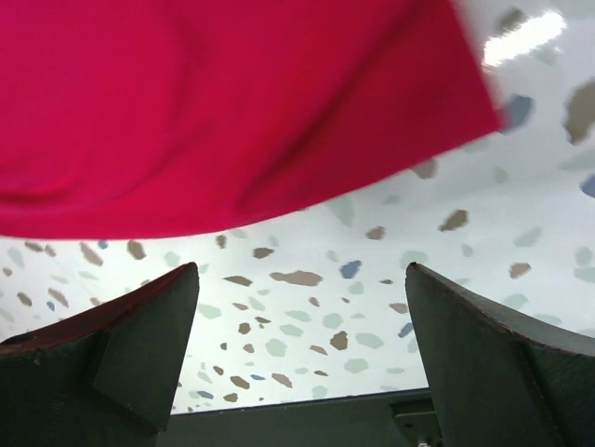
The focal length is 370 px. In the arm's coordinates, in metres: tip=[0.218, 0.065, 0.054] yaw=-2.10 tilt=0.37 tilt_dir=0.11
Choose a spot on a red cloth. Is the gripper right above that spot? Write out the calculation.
Red cloth: pixel (158, 118)
Where the gripper would land: (323, 213)
Error right in the image ≈ -0.080 m
Error up in the image ≈ 0.046 m
Image right, in the arm's axes = (cos(yaw), sin(yaw)) = (cos(-2.10), sin(-2.10)) = (-0.505, -0.863)
Image up, in the arm's axes = (-sin(yaw), cos(yaw)) = (0.863, -0.505)
Move = error right * image right + error up * image up = -0.080 * (-0.505, -0.863) + 0.046 * (0.863, -0.505) = (0.080, 0.046) m
Goal = tip + move = (0.218, 0.065) + (0.080, 0.046) = (0.298, 0.111) m
Length of the move = sqrt(0.080^2 + 0.046^2) = 0.092 m
Lined up (within 0.02 m)? 0.092 >= 0.02, so no
